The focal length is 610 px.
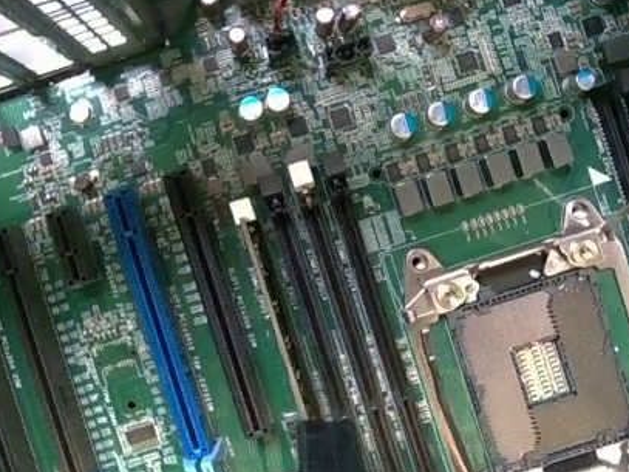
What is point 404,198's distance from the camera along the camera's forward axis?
0.656 feet

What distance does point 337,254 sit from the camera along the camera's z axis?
20.5cm

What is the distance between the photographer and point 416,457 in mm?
207

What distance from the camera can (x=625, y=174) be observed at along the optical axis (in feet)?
0.665

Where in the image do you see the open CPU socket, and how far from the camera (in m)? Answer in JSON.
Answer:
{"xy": [543, 359], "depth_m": 0.209}

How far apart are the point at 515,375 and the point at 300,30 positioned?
136 millimetres

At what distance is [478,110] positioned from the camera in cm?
19.7

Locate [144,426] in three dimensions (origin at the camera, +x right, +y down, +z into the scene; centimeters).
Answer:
(-5.7, 6.4, 20.4)

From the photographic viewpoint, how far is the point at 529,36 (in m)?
0.206

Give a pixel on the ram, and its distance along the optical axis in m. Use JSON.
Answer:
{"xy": [269, 304], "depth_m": 0.199}

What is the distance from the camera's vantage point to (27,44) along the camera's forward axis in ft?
0.552

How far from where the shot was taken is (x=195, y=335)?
0.671 feet

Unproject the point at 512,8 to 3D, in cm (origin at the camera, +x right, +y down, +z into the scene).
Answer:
(6.7, -7.7, 20.5)

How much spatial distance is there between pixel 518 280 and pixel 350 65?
0.299 feet

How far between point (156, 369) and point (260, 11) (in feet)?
0.403

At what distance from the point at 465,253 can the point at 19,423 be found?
0.161 m
